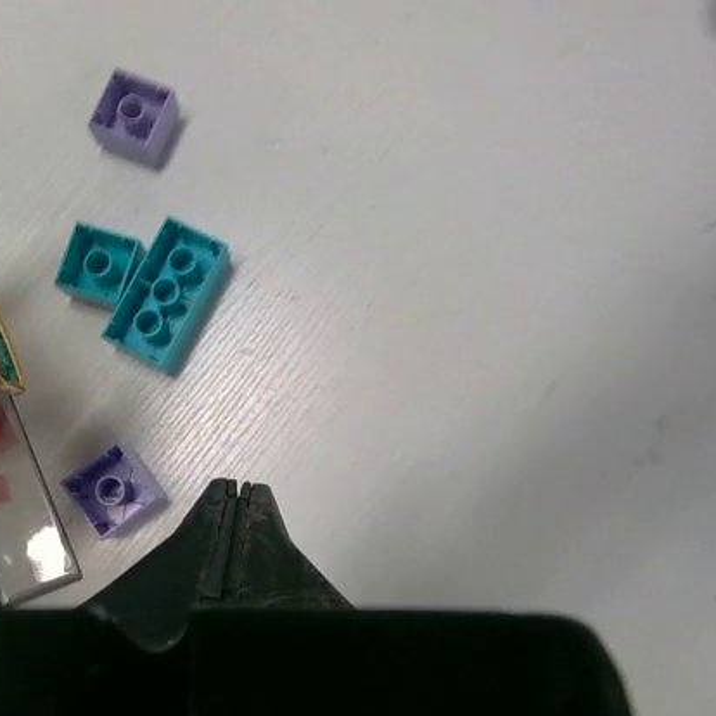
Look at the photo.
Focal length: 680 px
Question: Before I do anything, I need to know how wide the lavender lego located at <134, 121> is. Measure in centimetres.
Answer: 3.7 cm

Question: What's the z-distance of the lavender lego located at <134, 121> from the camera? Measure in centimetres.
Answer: 31.7 cm

